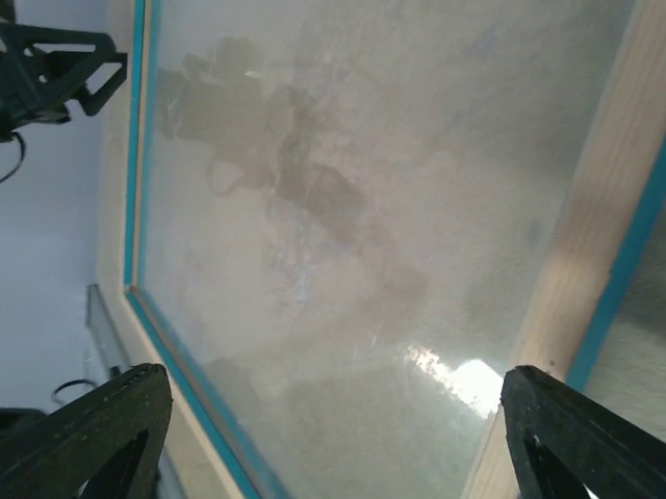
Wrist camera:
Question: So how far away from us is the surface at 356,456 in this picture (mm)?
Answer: 190 mm

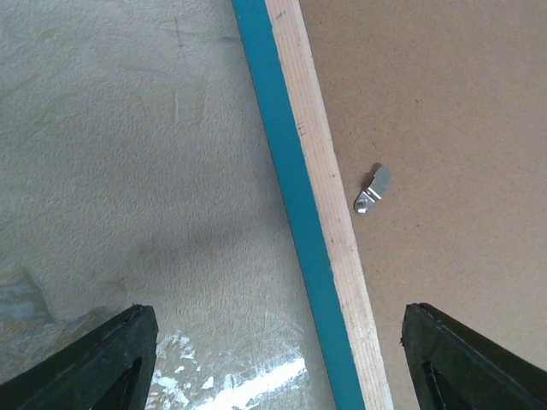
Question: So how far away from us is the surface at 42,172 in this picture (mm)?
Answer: 94 mm

